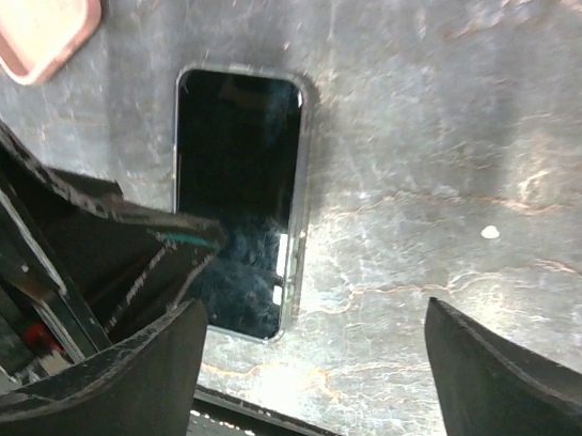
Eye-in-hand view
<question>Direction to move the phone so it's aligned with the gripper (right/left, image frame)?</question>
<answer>right</answer>
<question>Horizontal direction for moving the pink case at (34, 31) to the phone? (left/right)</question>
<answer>right</answer>
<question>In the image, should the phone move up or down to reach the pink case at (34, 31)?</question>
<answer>up</answer>
